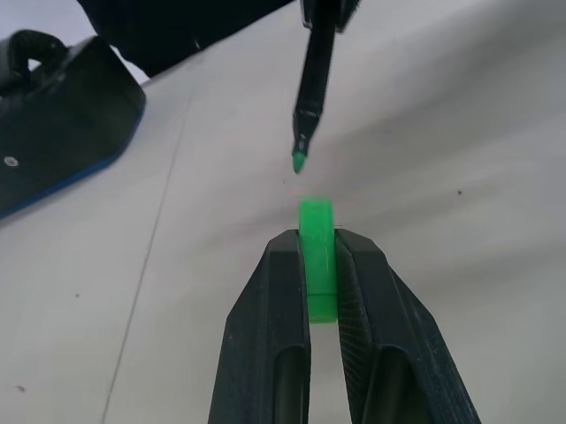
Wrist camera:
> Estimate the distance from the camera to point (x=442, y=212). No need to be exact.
Approximately 179 mm.
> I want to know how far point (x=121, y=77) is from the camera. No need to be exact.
Approximately 494 mm.
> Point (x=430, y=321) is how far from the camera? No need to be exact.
Approximately 65 mm.
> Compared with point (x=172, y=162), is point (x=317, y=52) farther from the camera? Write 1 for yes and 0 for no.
0
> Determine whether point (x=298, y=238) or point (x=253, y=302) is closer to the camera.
Point (x=253, y=302).
